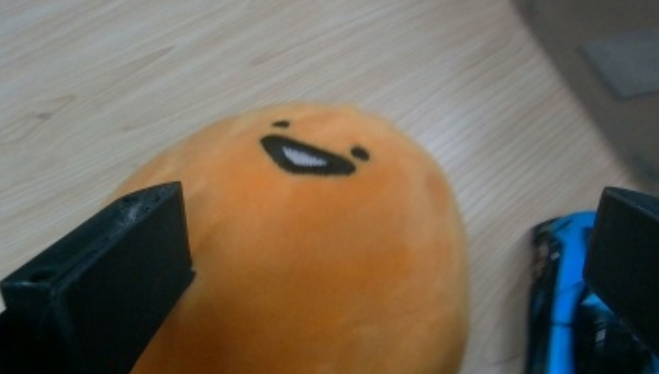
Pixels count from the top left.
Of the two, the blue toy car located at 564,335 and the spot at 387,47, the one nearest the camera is the blue toy car located at 564,335.
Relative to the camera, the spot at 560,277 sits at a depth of 161 mm.
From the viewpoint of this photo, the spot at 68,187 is 239 mm away.
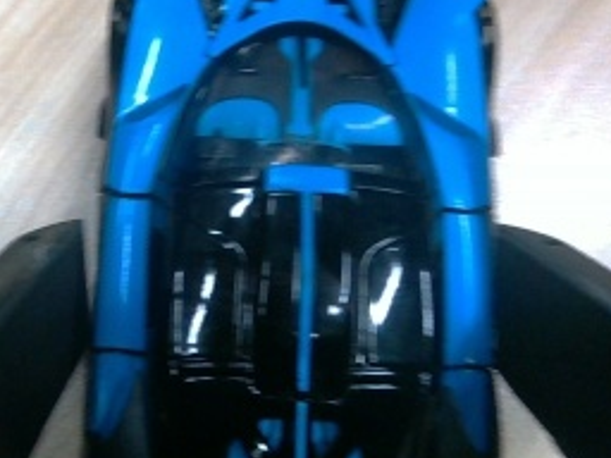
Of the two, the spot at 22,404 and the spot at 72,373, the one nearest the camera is the spot at 22,404.
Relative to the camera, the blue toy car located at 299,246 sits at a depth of 70 mm.
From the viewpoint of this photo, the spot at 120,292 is 75 mm away.
